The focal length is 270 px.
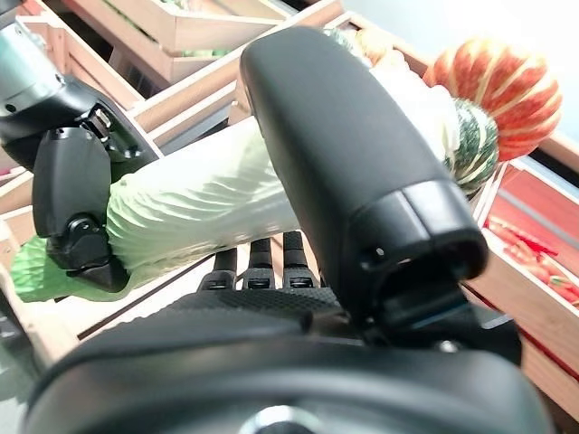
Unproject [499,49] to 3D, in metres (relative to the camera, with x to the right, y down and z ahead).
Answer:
(0.331, -0.253, 0.423)

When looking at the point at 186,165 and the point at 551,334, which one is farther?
the point at 551,334

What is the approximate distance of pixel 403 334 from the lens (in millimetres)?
54

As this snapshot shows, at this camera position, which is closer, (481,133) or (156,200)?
(156,200)

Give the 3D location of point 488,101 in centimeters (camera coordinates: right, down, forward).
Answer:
(32.1, -17.5, 43.6)

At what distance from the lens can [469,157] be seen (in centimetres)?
38.3

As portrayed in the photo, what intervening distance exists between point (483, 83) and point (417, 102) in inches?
15.74

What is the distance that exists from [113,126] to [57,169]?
0.060 m

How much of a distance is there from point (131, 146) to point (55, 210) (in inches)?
3.15

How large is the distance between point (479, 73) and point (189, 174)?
48.8 centimetres

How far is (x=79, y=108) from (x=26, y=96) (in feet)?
0.100

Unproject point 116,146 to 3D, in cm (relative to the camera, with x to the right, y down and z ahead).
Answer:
(-13.2, -5.2, 21.6)

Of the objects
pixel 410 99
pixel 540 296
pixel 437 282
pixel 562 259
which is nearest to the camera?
pixel 437 282

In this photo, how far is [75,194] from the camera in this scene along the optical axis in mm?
171

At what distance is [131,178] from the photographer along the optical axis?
0.186m

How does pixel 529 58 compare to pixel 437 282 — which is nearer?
pixel 437 282

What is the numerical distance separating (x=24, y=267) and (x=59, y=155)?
3.49 inches

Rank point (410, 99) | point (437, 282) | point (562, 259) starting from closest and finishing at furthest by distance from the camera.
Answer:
1. point (437, 282)
2. point (410, 99)
3. point (562, 259)

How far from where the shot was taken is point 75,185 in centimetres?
17.2

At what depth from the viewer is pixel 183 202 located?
0.166 meters

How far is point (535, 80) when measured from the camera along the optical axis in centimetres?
40.7

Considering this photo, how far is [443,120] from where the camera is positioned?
0.145 metres

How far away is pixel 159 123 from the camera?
52.0 cm
